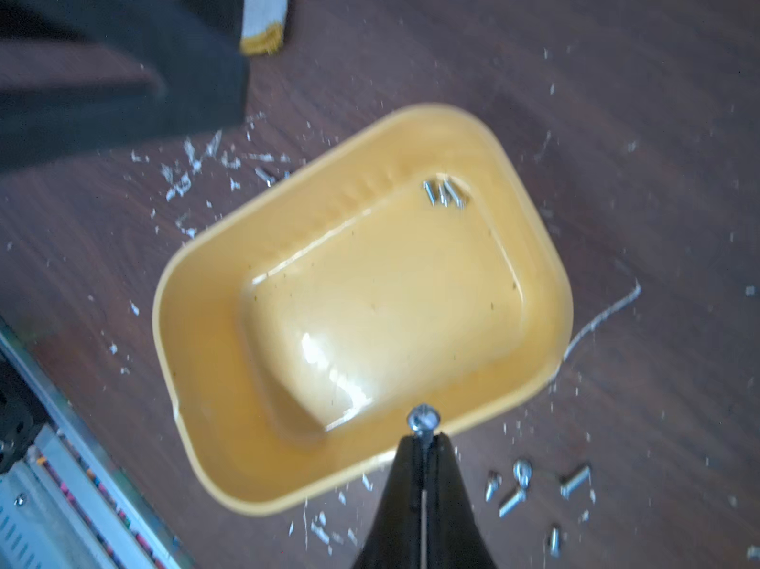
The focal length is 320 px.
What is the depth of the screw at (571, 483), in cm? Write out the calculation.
True size ≈ 2.5 cm
Edge pixels: (560, 494), (589, 468)
Apparent size = √((589 − 560)² + (494 − 468)²) = 39 px
Distance = focal length × true size ÷ apparent size = 320 × 2.5 ÷ 39 = 20.5 cm
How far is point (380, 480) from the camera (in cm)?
24.1
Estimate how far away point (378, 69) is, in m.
0.26
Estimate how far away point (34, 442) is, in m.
0.31
